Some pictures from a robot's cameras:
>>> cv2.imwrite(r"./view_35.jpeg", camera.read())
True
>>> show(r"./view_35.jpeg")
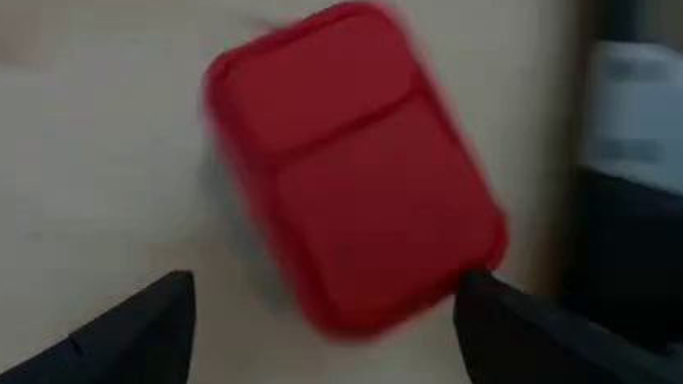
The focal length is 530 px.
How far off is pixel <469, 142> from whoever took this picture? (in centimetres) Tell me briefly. Somewhere near 19.9 cm.
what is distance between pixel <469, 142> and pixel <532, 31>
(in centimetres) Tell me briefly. Estimated: 5.2 cm.
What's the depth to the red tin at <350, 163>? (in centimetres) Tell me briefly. 11.6 cm, roughly.
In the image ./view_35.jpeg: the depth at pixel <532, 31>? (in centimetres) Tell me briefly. 21.2 cm.
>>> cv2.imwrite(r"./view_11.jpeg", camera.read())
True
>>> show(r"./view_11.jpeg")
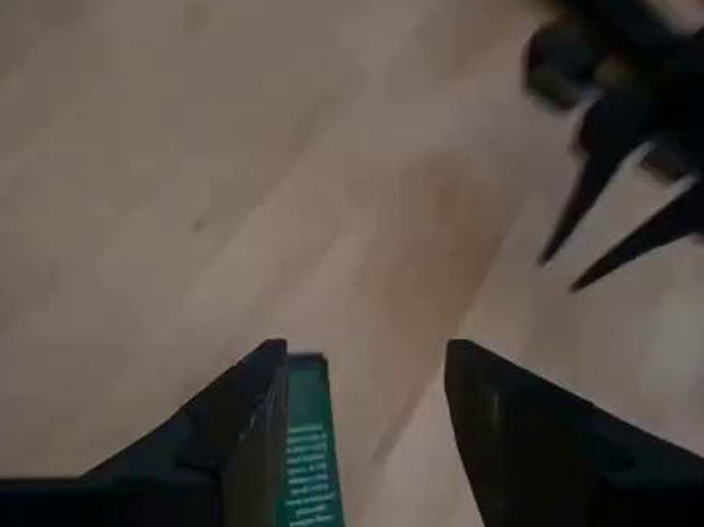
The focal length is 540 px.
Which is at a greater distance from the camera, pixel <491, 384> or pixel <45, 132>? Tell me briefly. My answer is pixel <45, 132>.
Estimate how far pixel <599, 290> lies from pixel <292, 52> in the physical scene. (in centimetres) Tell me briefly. Looks like 25.5 cm.
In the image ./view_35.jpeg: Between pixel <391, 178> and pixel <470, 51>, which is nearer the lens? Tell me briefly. It's pixel <391, 178>.
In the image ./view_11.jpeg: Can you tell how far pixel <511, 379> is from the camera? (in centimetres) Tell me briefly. The camera is 8.6 cm from pixel <511, 379>.
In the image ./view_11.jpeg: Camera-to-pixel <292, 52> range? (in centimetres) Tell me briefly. It's 32.1 cm away.
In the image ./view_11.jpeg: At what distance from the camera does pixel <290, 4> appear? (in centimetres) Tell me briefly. Its depth is about 33.2 cm.
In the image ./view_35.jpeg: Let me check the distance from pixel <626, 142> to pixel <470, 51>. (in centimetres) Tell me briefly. About 6.2 cm apart.
